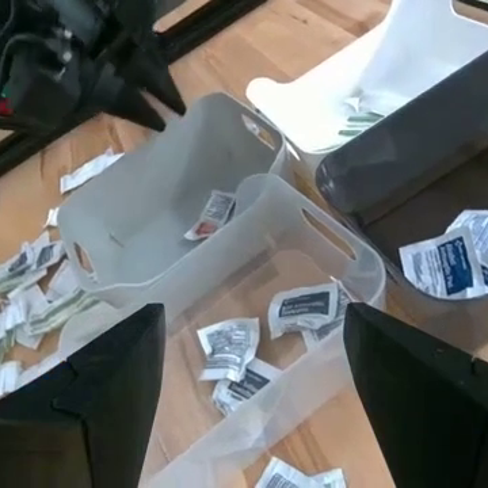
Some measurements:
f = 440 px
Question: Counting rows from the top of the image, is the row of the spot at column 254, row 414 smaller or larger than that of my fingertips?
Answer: larger

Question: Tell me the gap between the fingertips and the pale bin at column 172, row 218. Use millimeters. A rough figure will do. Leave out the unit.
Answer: 354

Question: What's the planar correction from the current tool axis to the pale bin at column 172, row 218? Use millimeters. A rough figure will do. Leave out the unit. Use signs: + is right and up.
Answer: (-60, -80)

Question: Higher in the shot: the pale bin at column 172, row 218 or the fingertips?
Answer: the pale bin at column 172, row 218

